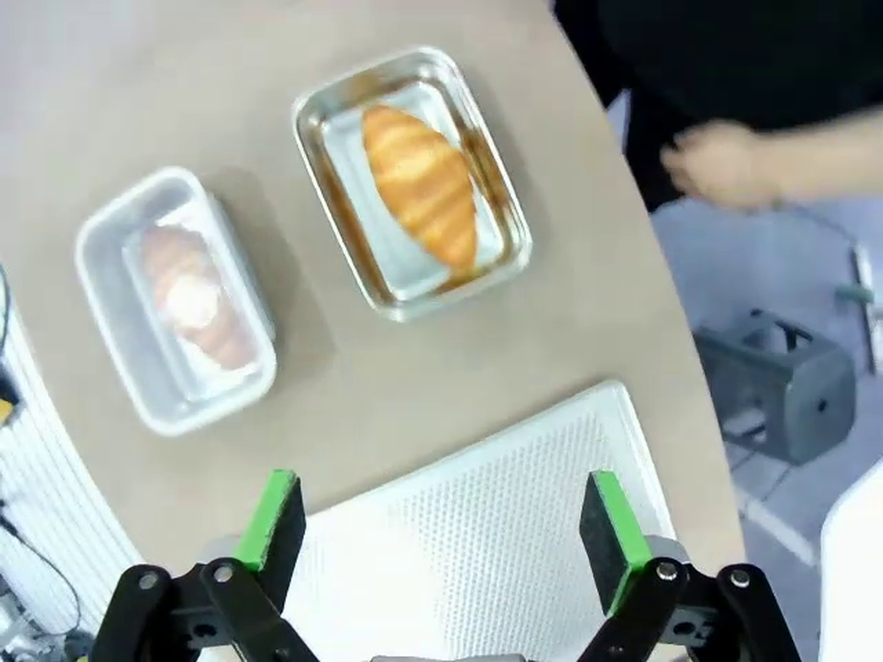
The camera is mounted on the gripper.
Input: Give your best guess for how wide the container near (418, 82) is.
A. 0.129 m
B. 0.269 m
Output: A
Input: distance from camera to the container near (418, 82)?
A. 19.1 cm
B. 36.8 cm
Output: B
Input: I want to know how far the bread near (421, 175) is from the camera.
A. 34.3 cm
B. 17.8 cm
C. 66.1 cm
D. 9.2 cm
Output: A
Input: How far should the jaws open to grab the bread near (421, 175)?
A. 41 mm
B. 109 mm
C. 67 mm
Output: C
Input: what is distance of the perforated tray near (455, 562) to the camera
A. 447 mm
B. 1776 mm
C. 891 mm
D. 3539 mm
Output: A
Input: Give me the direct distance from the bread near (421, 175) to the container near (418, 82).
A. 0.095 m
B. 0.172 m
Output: A
